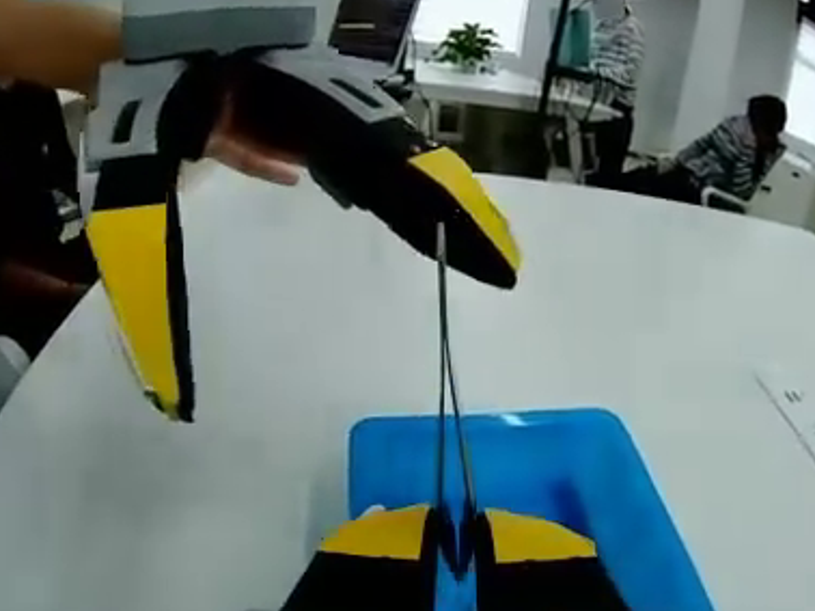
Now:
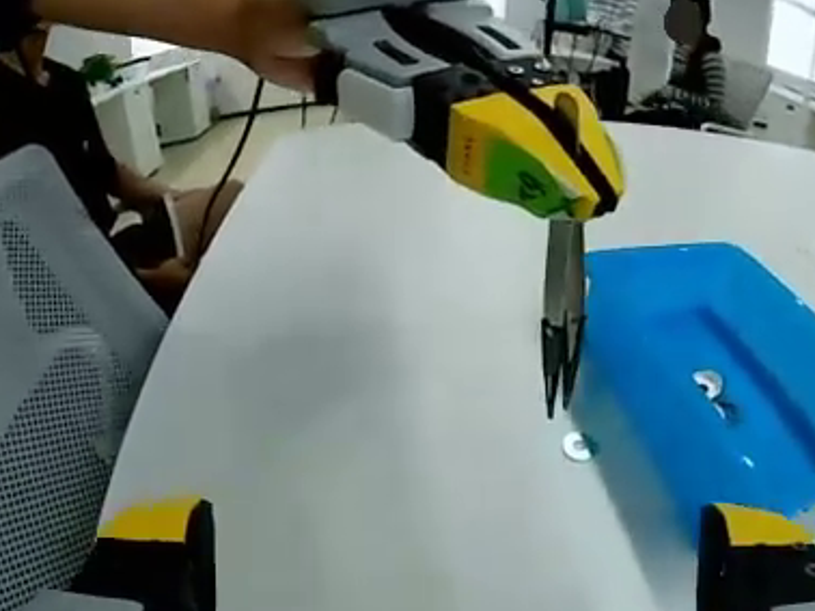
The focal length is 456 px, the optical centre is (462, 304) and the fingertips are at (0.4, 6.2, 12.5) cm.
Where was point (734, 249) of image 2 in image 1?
[611, 417]
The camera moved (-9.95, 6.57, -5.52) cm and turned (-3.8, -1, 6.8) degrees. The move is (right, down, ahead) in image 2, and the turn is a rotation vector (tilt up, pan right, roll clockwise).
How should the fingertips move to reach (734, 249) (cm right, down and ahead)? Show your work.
Same point in image 1: (611, 417)
Lens distortion: too large to triangulate
Depth by eye ≈ 25.7 cm
Right of the camera ≈ 17.6 cm
Down from the camera ≈ -3.6 cm
From the fingertips = (right, down, depth) - fingertips = (17.6, -3.6, 25.7) - (0.4, 6.2, 12.5) = (17.2, -9.8, 13.2) cm
If I closed now, would that point be between the fingertips? no
